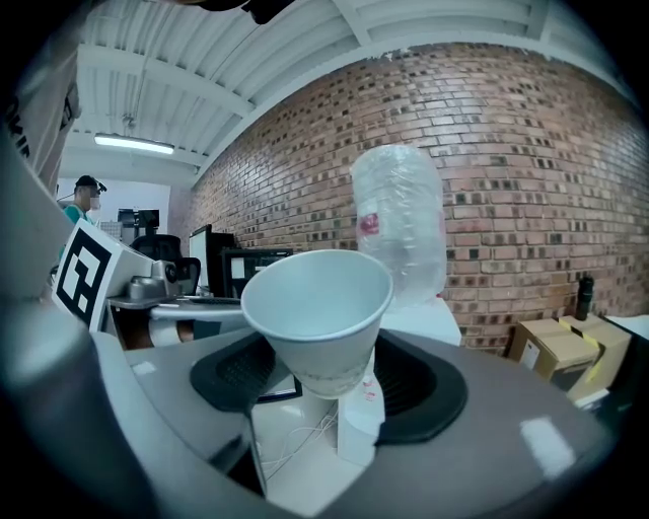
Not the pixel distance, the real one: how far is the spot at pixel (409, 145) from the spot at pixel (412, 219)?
56.6 cm
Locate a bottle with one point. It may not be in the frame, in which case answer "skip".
(401, 219)
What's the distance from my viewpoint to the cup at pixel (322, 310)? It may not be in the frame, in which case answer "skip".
9.7 cm
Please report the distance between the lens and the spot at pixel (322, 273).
9.4 cm
